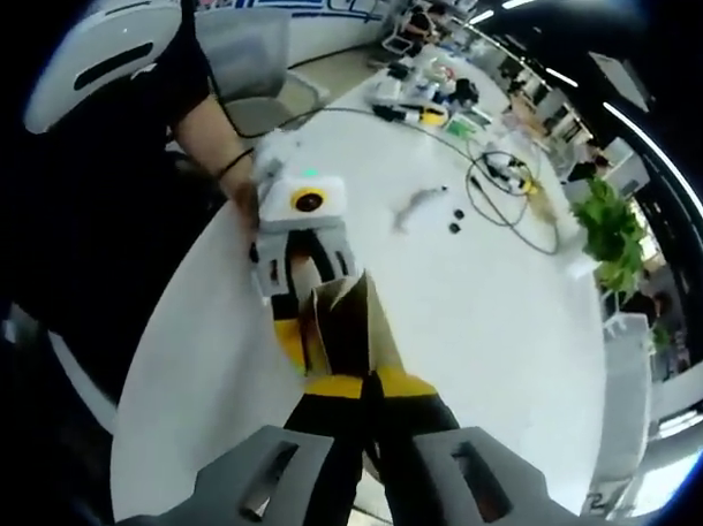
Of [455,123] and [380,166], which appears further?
[455,123]

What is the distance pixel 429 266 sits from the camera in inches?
14.40

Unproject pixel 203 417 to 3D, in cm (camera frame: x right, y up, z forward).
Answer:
(-15.9, -16.1, 18.4)

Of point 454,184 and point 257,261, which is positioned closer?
point 257,261

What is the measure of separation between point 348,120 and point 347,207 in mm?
263

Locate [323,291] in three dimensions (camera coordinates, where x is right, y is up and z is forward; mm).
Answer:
(-15, -16, 132)

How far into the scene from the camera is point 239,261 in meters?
0.27

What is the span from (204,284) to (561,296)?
0.79 meters

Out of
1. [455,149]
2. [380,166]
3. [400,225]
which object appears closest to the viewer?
[400,225]

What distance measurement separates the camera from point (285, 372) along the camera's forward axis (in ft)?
0.78

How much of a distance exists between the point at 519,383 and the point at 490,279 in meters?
0.21

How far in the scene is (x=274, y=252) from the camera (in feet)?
0.68

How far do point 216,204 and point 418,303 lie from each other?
1.447ft

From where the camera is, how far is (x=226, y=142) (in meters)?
0.28

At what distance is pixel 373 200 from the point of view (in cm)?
38.9

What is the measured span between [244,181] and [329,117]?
0.31 meters

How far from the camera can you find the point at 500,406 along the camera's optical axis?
291 mm

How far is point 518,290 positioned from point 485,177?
332 mm

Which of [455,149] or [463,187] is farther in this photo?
[455,149]

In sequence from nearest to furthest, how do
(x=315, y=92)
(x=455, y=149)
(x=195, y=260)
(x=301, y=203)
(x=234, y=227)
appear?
(x=301, y=203), (x=195, y=260), (x=234, y=227), (x=455, y=149), (x=315, y=92)

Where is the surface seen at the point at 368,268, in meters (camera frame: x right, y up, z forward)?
(0.023, -0.008, 0.329)

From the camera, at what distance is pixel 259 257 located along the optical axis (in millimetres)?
203

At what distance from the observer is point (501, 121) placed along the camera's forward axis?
3.129 ft
